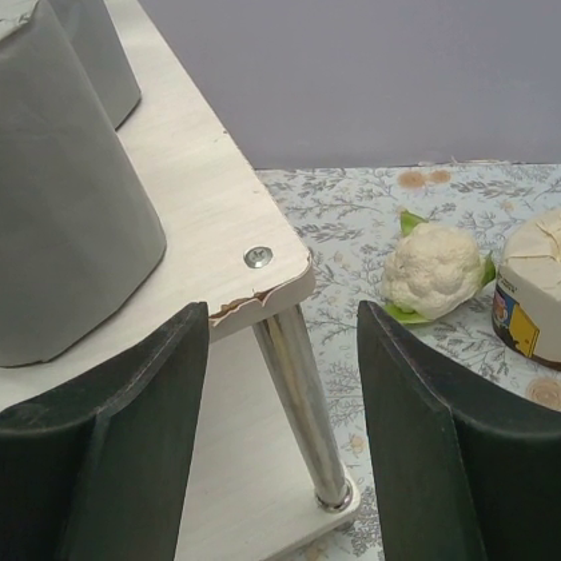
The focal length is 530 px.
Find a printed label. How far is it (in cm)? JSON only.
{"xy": [516, 327], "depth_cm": 51.9}
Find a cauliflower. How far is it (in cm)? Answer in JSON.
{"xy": [436, 270], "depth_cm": 54.0}
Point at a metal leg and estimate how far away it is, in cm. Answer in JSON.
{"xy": [281, 334], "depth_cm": 23.8}
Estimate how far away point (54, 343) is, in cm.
19.3
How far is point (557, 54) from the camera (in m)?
0.64
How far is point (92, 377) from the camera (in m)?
0.09
